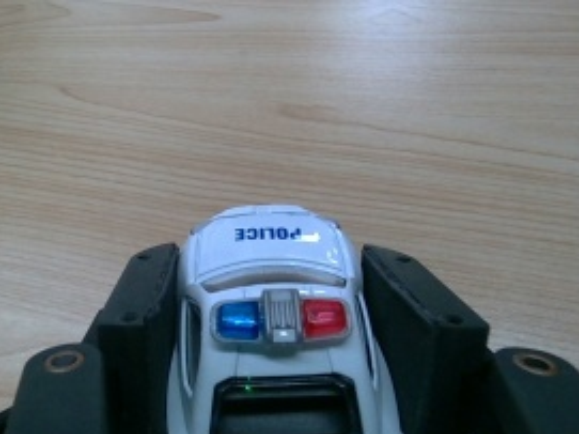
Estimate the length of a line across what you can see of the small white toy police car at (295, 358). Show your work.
Real size ≈ 3.6 cm
Opposite edges: (174, 358), (381, 358)
Size in pixels = 381 - 174 = 207 px
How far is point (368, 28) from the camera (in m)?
0.191
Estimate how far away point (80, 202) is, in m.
0.161
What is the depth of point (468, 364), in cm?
7.0
